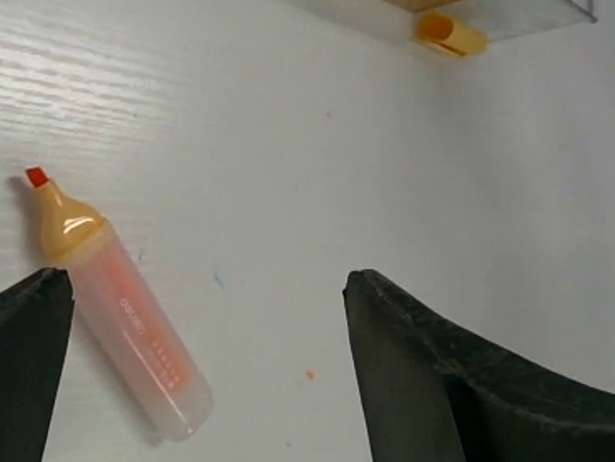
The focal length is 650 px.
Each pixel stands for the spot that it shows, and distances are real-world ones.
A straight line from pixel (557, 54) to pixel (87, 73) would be 39.9 cm long.
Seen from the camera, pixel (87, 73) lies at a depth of 20.9 cm.
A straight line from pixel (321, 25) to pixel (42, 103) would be 14.8 cm long.
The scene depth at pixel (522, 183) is 44.5 cm.
